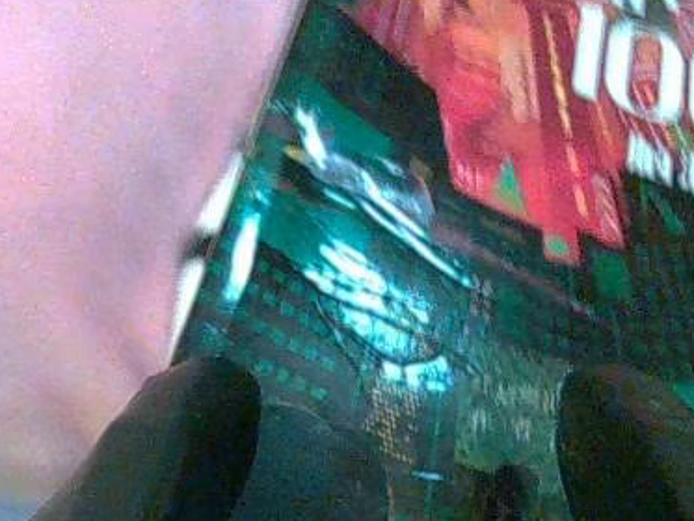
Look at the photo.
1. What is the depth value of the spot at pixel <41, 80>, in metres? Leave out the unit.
0.120
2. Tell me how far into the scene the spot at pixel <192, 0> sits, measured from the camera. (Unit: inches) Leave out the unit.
5.4
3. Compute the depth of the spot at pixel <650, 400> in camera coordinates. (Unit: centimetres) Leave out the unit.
8.3
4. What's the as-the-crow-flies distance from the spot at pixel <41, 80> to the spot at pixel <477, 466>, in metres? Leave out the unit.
0.091
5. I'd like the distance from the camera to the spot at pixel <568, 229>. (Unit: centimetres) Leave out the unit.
13.2
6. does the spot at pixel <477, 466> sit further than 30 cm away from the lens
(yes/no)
No.
